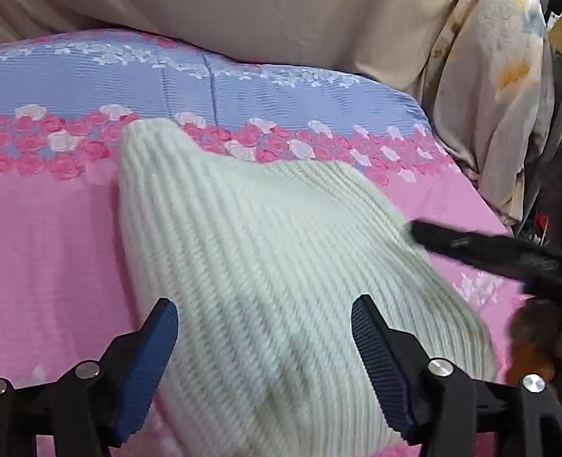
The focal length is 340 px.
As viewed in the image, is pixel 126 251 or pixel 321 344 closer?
pixel 321 344

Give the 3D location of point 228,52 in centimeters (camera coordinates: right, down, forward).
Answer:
(-9.8, -33.3, 58.4)

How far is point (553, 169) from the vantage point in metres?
0.220

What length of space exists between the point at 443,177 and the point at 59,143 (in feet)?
1.976

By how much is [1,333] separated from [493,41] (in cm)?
90.2

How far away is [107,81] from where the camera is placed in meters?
0.376

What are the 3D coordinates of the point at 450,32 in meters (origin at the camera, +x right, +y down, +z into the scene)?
(0.425, -0.470, 0.663)

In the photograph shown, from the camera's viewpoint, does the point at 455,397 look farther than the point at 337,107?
No

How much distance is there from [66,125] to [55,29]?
32.6cm

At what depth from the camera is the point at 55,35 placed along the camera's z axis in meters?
0.429

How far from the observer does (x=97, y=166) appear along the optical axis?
28.3 centimetres

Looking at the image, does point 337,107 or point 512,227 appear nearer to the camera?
point 337,107

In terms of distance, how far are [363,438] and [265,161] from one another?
1.005ft

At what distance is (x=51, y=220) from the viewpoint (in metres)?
0.225

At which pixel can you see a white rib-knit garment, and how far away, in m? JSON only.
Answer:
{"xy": [264, 295], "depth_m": 0.173}

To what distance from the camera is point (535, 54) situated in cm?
52.2

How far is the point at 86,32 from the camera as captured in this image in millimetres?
441

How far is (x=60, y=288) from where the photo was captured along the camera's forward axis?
0.637ft
